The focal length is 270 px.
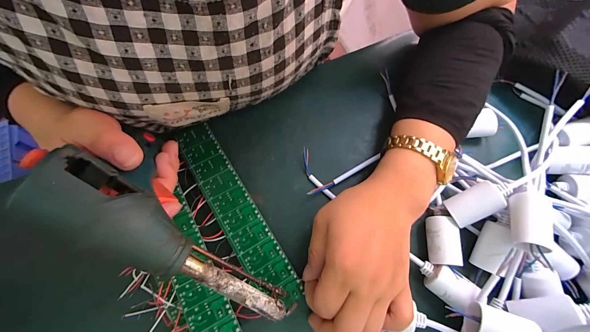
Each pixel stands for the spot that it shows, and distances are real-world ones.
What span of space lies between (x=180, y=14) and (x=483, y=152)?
317 millimetres

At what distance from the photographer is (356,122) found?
31.4cm

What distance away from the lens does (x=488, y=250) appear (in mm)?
238

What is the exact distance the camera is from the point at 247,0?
0.496ft

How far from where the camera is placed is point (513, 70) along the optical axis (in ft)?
1.052

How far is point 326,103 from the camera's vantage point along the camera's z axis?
321 millimetres

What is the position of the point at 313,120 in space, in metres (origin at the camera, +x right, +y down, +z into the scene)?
(0.021, -0.052, 0.313)

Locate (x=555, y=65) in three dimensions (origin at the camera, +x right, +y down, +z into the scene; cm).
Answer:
(26.5, -10.2, 27.6)

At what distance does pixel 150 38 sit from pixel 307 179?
0.602 feet

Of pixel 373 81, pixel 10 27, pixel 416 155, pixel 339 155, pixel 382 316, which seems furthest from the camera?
pixel 373 81

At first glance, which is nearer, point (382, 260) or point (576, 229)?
point (382, 260)

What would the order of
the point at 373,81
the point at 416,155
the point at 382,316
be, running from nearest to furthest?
1. the point at 382,316
2. the point at 416,155
3. the point at 373,81

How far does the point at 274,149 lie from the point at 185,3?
16.9 centimetres

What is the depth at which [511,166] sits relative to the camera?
29.5 cm

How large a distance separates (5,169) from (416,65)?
894mm

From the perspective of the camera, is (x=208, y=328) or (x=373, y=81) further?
(x=373, y=81)

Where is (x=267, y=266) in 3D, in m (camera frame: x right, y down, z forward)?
(-0.025, 0.092, 0.247)

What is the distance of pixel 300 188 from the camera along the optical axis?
28.6 centimetres

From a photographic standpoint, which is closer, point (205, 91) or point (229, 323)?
point (205, 91)

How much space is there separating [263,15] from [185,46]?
2.03 inches

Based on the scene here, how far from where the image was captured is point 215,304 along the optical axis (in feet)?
0.751

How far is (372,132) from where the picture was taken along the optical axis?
0.309 m

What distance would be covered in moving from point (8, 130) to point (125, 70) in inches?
30.61
